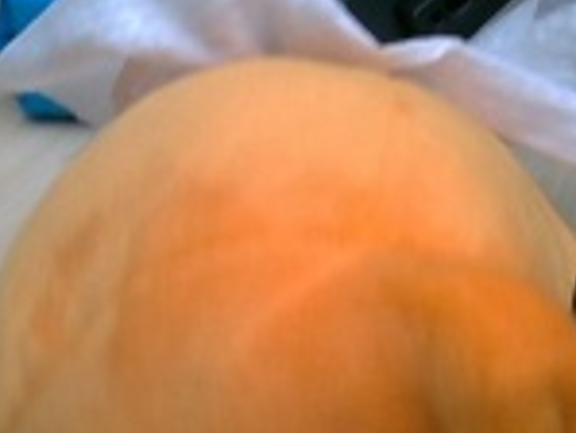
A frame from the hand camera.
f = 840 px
- Tell me the distance between the camera and pixel (179, 21).
- 147 mm.
- How far apart, point to point, are pixel (276, 102) and pixel (237, 168)?
- 13 mm.
- what is distance of pixel (307, 288) to the camera
- 79 mm.
- Depth of pixel (276, 102) from the viewer?
- 102 mm.
- Can you tell how far pixel (214, 237) is from the camera?
- 86 mm.
- What is the depth value of pixel (152, 253)?
- 86 mm.
- Depth reading at pixel (172, 257)?
- 85 mm.
